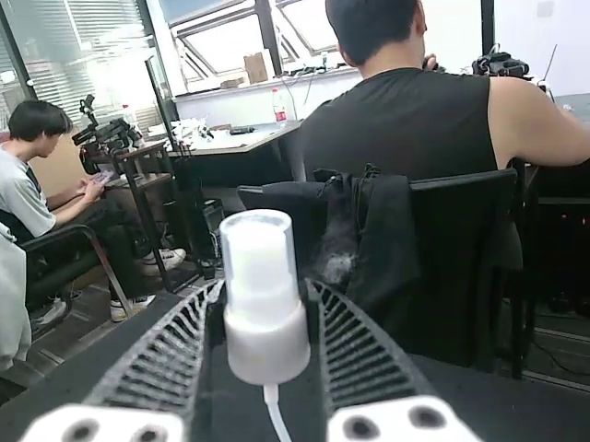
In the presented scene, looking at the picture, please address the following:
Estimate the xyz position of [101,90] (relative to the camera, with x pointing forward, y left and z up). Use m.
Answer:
(2.944, 1.320, 0.883)

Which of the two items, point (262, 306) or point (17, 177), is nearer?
point (262, 306)

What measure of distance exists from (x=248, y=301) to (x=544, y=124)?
0.69 metres

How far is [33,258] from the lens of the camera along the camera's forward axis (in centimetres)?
179.0

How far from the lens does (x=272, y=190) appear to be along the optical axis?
2.250ft

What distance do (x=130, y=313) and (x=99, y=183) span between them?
0.68 meters

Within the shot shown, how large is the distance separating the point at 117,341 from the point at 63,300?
5.956ft

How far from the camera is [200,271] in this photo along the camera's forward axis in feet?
7.63

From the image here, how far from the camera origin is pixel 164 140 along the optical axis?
231.8 centimetres

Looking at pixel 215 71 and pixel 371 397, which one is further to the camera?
pixel 215 71

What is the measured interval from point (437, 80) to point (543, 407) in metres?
0.49

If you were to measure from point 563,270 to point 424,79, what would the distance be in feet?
3.44

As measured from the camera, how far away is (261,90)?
8.581 feet

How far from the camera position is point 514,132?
645 millimetres

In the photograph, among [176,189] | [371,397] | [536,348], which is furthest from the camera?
[176,189]

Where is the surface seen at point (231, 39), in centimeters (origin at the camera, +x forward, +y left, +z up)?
(277.5, 38.6, 117.5)

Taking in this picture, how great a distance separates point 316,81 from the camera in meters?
2.38

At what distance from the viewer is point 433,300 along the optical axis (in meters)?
0.69

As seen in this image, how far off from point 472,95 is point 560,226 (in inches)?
36.29

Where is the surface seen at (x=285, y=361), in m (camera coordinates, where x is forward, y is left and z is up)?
(0.121, 0.001, -0.042)

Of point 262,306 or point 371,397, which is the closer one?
point 371,397

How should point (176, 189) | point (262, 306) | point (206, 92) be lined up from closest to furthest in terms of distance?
1. point (262, 306)
2. point (176, 189)
3. point (206, 92)

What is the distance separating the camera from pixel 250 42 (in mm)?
2701
